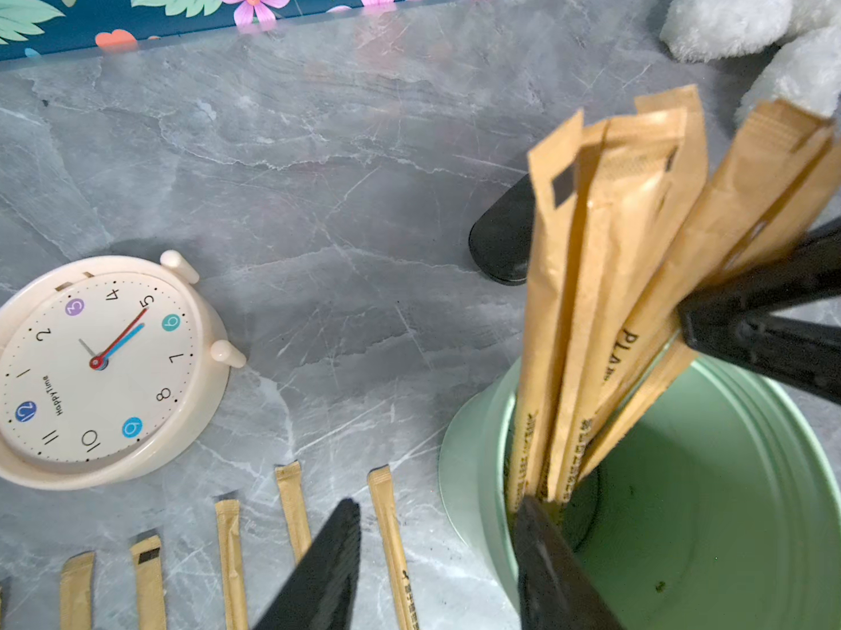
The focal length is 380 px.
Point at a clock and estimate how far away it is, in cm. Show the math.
Location: (101, 359)
Edges: (37, 278), (146, 472)
Size in the image = sqrt((146 - 37)^2 + (472 - 278)^2) = 223 px
Real size: about 12.9 cm
Depth = focal length * real size / size in the image = 380 * 12.9 / 223 = 22.0 cm
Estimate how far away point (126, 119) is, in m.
0.318
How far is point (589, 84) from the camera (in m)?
0.381
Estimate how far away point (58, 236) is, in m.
0.278
